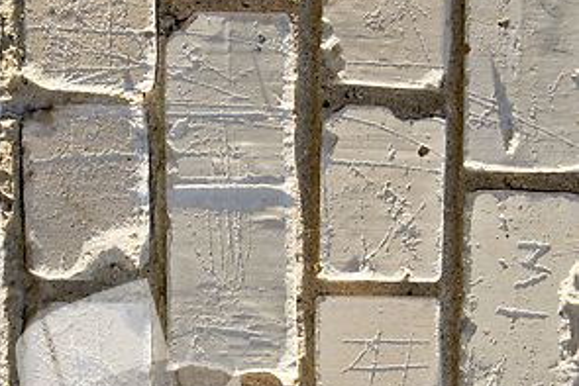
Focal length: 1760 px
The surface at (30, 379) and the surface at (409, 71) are one foot apart.
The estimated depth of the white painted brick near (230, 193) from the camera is four feet.
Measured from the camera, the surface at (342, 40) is four feet away.
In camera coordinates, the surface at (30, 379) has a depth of four feet.
